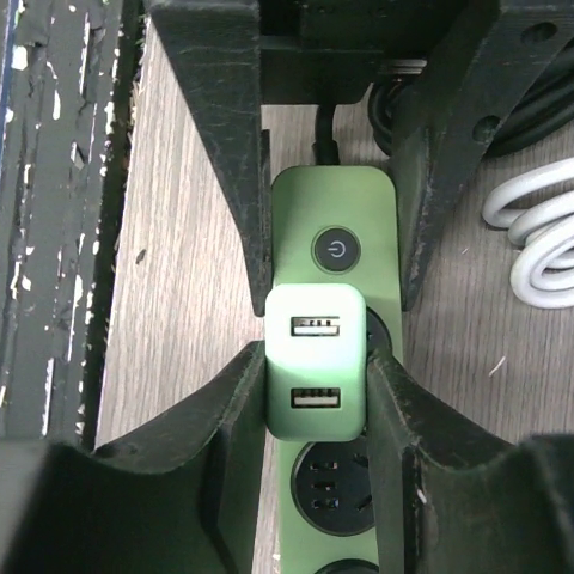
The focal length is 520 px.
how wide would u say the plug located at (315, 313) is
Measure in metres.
0.025 m

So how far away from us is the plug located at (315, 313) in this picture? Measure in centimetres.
13.1 cm

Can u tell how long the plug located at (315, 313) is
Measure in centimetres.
3.9 cm

